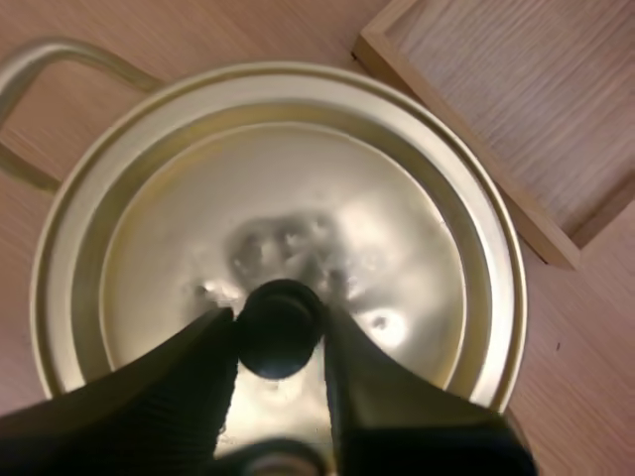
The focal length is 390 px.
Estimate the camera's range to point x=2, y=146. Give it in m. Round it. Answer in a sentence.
The camera sees point x=2, y=146 at a depth of 0.20 meters.
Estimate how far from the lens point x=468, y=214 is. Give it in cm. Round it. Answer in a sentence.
Along the camera's viewing axis, point x=468, y=214 is 14 centimeters out.
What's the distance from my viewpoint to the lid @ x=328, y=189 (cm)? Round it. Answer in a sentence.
Measured from the camera, the lid @ x=328, y=189 is 14 centimeters away.
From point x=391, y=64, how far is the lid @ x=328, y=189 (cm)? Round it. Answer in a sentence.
Taking depth into account, point x=391, y=64 and the lid @ x=328, y=189 are 8 centimeters apart.
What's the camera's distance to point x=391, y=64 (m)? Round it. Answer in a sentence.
The z-distance from the camera to point x=391, y=64 is 0.18 meters.
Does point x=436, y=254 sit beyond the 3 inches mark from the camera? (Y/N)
Y
